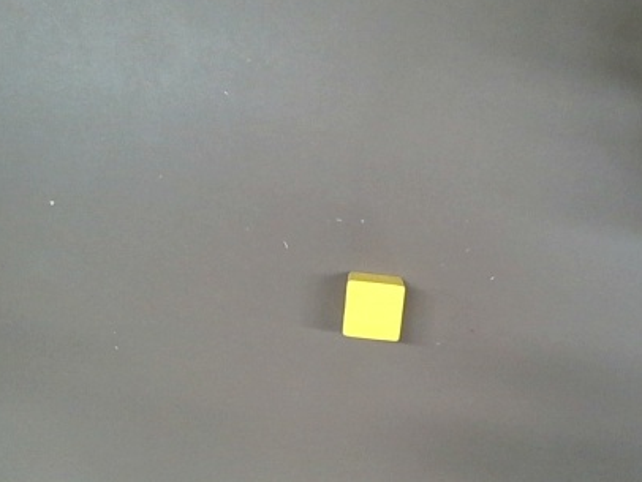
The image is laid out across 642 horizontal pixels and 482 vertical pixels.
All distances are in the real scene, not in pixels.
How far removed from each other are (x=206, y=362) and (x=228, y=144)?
0.207 metres

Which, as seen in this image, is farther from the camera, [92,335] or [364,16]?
[92,335]

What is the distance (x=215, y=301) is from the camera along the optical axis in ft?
1.910

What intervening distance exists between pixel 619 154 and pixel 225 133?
351mm

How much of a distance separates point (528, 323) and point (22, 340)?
1.599 ft

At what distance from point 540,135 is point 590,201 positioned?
0.249 ft

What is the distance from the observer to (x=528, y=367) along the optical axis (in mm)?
566

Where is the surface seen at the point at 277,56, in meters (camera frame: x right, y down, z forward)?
(-0.037, -0.160, 0.552)

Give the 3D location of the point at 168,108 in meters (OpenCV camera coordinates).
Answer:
(-0.135, -0.117, 0.565)

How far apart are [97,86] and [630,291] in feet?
1.704

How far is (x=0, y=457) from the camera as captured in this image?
2.024 feet

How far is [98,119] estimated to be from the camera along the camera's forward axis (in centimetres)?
57.1

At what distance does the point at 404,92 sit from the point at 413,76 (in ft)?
0.051

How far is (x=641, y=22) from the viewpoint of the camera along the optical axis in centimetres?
52.6

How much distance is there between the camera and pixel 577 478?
575 mm

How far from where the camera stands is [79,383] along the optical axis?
1.974 ft

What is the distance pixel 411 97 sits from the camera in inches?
21.56

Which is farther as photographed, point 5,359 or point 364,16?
point 5,359

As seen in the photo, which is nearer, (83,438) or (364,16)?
(364,16)

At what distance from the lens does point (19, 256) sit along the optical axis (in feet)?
1.939

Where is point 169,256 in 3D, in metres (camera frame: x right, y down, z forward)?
(-0.140, 0.016, 0.580)
